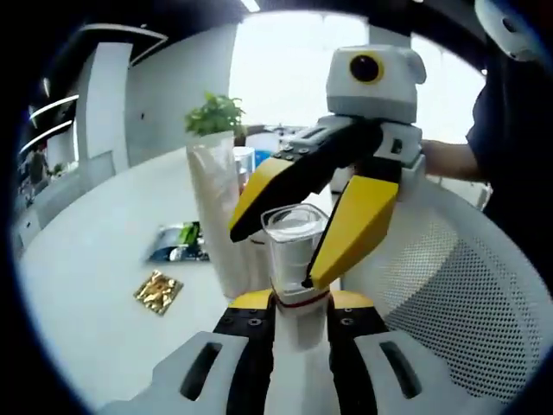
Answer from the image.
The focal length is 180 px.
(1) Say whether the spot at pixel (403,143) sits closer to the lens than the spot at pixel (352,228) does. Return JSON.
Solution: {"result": false}
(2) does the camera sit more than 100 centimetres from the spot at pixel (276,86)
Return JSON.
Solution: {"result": true}
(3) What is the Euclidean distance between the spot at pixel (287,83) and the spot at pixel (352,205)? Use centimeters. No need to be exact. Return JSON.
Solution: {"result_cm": 240}
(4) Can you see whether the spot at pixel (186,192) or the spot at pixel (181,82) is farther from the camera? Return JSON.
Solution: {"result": "spot at pixel (181,82)"}
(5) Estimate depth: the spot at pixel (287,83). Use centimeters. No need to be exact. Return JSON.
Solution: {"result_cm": 186}
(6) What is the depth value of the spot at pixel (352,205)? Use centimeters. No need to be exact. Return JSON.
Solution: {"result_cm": 7}
